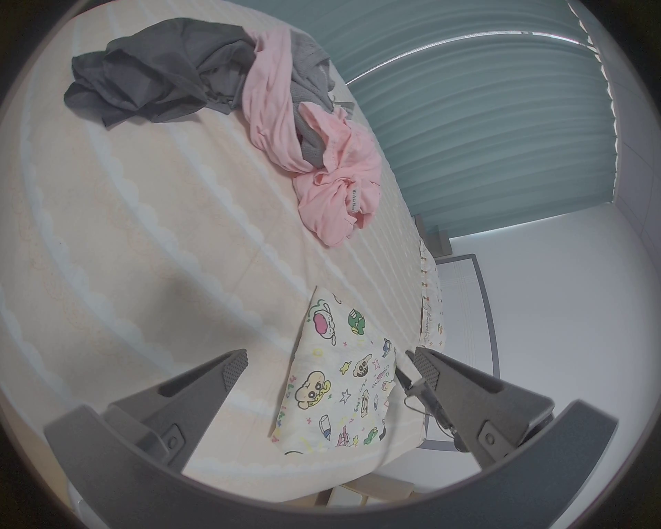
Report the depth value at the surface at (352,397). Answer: 23.4 centimetres
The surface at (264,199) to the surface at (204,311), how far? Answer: 15.3 centimetres
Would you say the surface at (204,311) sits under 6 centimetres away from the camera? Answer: no
